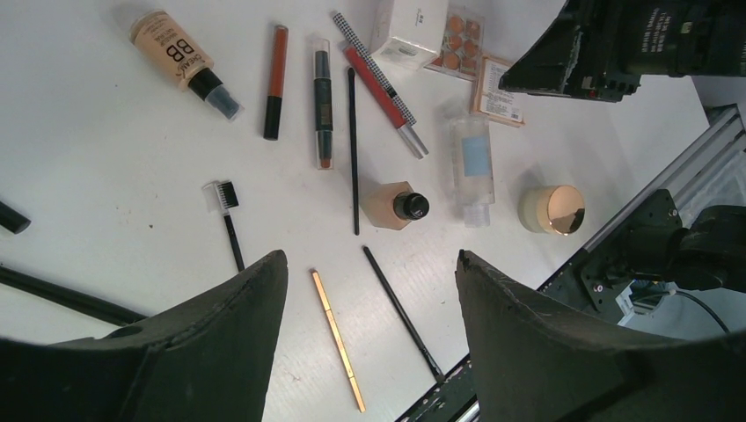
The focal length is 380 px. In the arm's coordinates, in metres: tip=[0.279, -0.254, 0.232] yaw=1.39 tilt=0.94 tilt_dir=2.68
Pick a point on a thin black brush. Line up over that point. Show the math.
Thin black brush: pixel (226, 191)
Going straight down, the gripper lands at: (290, 234)
Offset right in the picture ≈ -0.057 m
Offset up in the picture ≈ 0.040 m
Picture right, in the arm's axes = (cos(yaw), sin(yaw)) = (cos(1.39), sin(1.39)) = (0.180, 0.984)
Picture up, in the arm's axes = (-sin(yaw), cos(yaw)) = (-0.984, 0.180)
Move = offset right × picture right + offset up × picture up = -0.057 × (0.180, 0.984) + 0.040 × (-0.984, 0.180) = (-0.050, -0.049) m
Target = tip + move = (0.279, -0.254) + (-0.050, -0.049) = (0.229, -0.303) m
Distance to move = √((-0.050)² + (-0.049)²) = 0.070 m
Already lined up (within 0.02 m)? 0.070 ≥ 0.02, so no
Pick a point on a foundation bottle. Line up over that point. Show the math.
Foundation bottle: pixel (159, 37)
Going straight down, the gripper lands at: (290, 234)
Offset right in the picture ≈ -0.105 m
Offset up in the picture ≈ 0.156 m
Picture right, in the arm's axes = (cos(yaw), sin(yaw)) = (cos(1.39), sin(1.39)) = (0.180, 0.984)
Picture up, in the arm's axes = (-sin(yaw), cos(yaw)) = (-0.984, 0.180)
Move = offset right × picture right + offset up × picture up = -0.105 × (0.180, 0.984) + 0.156 × (-0.984, 0.180) = (-0.172, -0.075) m
Target = tip + move = (0.279, -0.254) + (-0.172, -0.075) = (0.107, -0.329) m
Distance to move = √((-0.172)² + (-0.075)²) = 0.188 m
Already lined up (within 0.02 m)? 0.188 ≥ 0.02, so no
